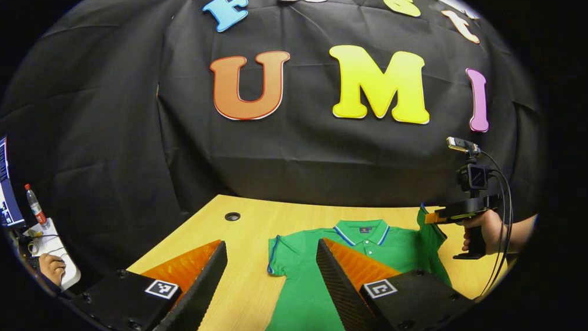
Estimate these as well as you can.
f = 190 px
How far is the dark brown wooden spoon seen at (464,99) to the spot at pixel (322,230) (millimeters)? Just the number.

Dark brown wooden spoon not visible

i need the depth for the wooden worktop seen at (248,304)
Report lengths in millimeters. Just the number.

250

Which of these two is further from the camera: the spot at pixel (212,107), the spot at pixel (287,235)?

spot at pixel (212,107)

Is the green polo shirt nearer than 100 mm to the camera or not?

Nope

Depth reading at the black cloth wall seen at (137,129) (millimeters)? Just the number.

520

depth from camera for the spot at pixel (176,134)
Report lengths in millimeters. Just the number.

657

